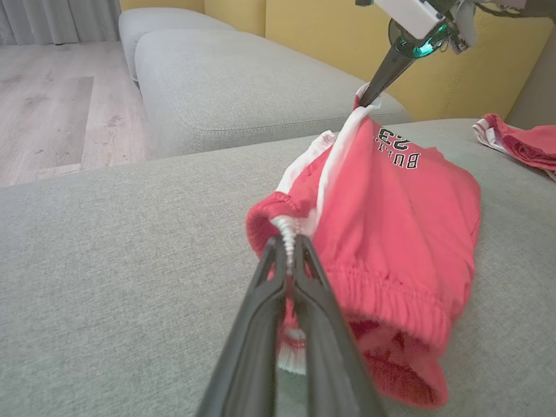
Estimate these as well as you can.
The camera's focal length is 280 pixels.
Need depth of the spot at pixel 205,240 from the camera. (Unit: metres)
Roughly 0.207 meters
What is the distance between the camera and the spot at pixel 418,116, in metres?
Roughly 0.710 meters
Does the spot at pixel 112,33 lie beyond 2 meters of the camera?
Yes
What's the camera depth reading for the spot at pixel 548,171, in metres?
Roughly 0.331 meters
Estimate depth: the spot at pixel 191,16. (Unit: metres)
Roughly 1.675 meters
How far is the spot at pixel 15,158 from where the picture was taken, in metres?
Roughly 0.996 meters
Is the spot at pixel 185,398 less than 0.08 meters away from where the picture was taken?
No
